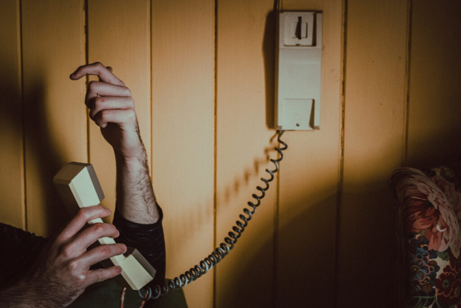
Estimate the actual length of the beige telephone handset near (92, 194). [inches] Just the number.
8.1

